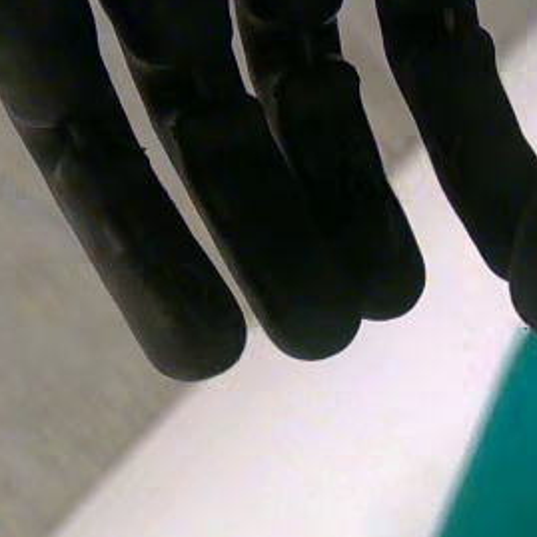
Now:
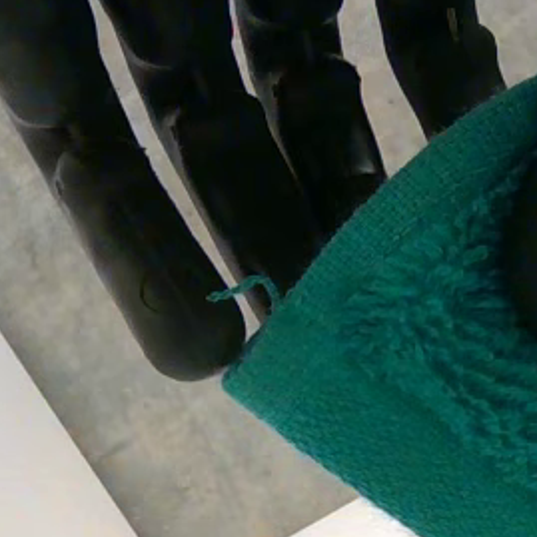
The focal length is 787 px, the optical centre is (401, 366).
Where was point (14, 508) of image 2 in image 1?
out of view
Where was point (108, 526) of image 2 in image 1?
out of view
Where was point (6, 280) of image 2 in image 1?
out of view
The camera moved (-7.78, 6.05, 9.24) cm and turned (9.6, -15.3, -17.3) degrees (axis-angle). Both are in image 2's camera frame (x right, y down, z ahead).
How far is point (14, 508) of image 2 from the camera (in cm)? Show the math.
Same point in image 1: out of view, so can't triangulate
Depth: about 51.1 cm
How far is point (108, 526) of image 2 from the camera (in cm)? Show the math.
Same point in image 1: out of view, so can't triangulate
Depth: about 60.4 cm
